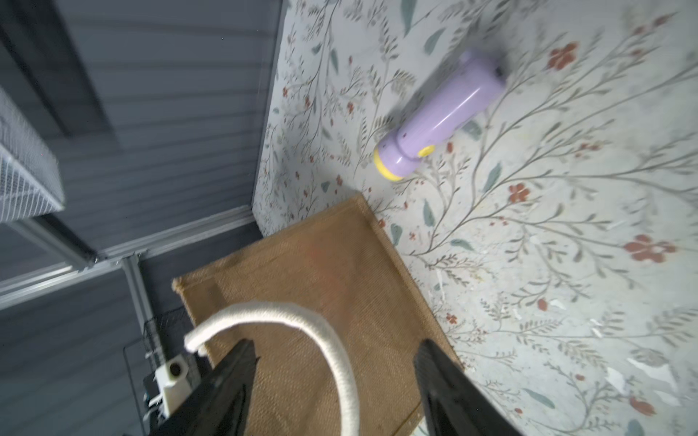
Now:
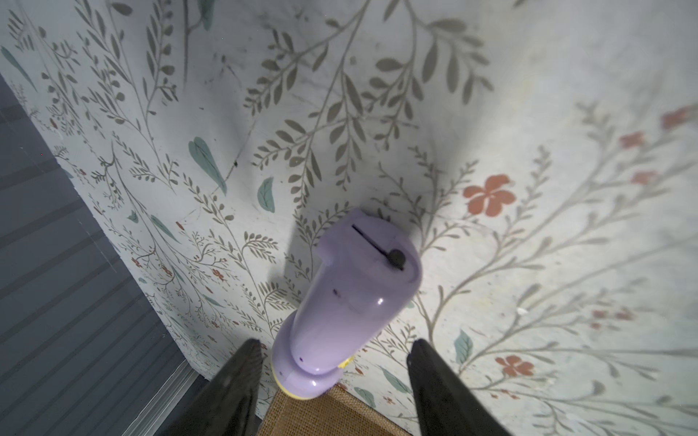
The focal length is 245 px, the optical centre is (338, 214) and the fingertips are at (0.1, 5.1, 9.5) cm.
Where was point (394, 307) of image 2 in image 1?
[485, 95]
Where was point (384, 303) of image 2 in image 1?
[484, 90]
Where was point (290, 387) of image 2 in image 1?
[385, 157]
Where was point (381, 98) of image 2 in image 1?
out of view
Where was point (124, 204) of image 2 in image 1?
[317, 36]
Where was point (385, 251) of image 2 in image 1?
[496, 66]
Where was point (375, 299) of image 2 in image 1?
[482, 85]
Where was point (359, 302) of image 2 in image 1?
[472, 83]
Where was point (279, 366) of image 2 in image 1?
[386, 143]
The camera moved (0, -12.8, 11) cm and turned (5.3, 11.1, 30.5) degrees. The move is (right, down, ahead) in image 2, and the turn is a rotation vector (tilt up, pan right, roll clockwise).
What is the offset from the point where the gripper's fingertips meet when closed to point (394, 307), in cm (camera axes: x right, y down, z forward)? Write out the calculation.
Same point in image 1: (485, 95)
Lens distortion: small
Without the rotation = (485, 95) rotated by (-5.3, -11.1, -30.5) degrees = (359, 88)
Disparity in y = 88 - 307 = -219 px
Pixels from centre = 88 - 214 = -126 px
Depth = (focal length × move down - pixels from centre × move ahead) / disparity = (245 × (-12.8) - (-126) × 11) / (-219) = (-3136 - (-1386)) / (-219) = -1750 / (-219) = 8.0 cm
Right of the camera = (x - centre x) × depth / focal length = (394 - 338) × 8.0 / 245 = 1.8 cm
Down from the camera = (y - centre y) × depth / focal length = (307 - 214) × 8.0 / 245 = 3.0 cm
Offset = (right, down, depth) - fingertips = (1.8, 3.0, 8.0) - (0.1, 5.1, 9.5) = (1.7, -2.1, -1.5) cm
Would the fingertips close on that exact spot? no
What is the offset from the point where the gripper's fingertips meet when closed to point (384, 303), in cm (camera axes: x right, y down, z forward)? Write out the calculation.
Same point in image 1: (484, 90)
Lens distortion: small
Without the rotation = (484, 90) rotated by (-5.3, -11.1, -30.5) degrees = (356, 85)
Disparity in y = 85 - 303 = -218 px
Pixels from centre = 85 - 214 = -129 px
Depth = (focal length × move down - pixels from centre × move ahead) / disparity = (245 × (-12.8) - (-129) × 11) / (-218) = (-3136 - (-1419)) / (-218) = -1717 / (-218) = 7.9 cm
Right of the camera ≈ 1.5 cm
Down from the camera ≈ 2.7 cm
Offset = (right, down, depth) - fingertips = (1.5, 2.7, 7.9) - (0.1, 5.1, 9.5) = (1.4, -2.4, -1.6) cm
Would the fingertips close on that exact spot? no
